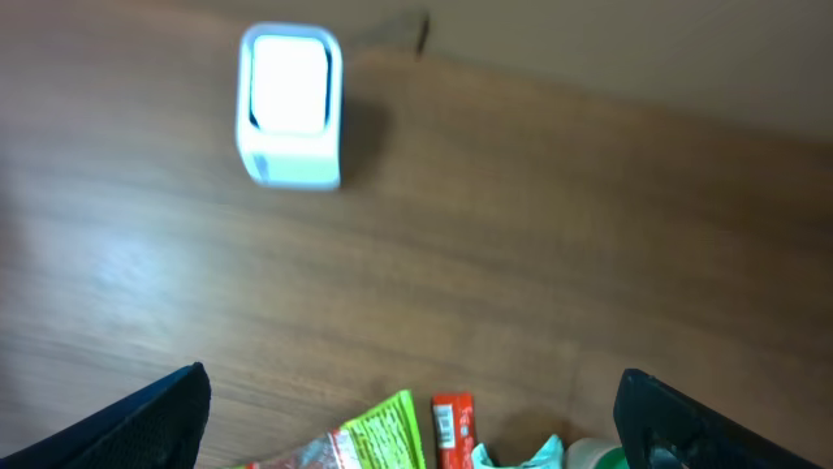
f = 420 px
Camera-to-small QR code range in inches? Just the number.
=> 14.2
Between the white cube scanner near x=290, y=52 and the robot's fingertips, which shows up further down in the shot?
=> The robot's fingertips
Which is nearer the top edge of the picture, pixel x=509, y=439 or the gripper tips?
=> The gripper tips
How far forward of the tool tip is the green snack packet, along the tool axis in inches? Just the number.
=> 6.2
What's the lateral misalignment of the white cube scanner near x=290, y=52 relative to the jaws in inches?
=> left by 4.3
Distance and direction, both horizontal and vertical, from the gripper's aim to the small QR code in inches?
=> right by 1.0, down by 8.5
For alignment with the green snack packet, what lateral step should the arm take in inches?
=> left by 1.2
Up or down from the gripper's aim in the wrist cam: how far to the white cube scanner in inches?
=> up by 2.4
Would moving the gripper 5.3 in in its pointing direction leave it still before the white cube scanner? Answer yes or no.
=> Yes
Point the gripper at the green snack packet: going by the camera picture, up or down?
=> down
